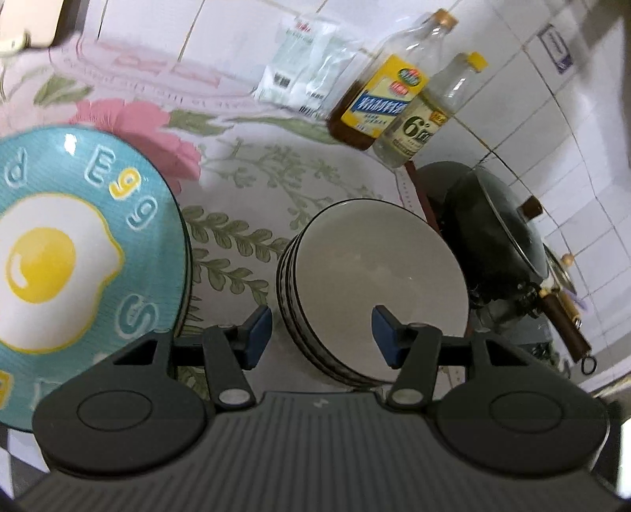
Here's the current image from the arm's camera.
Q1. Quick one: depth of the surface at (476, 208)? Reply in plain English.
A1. Around 16.4 inches.

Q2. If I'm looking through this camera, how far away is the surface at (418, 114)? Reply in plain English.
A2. Looks like 16.0 inches.

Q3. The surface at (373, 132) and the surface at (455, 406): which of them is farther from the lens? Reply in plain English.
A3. I'd go with the surface at (373, 132).

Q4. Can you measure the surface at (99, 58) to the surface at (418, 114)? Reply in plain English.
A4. The distance is about 18.5 inches.

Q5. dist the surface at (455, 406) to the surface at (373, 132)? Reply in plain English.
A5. Just about 16.8 inches.

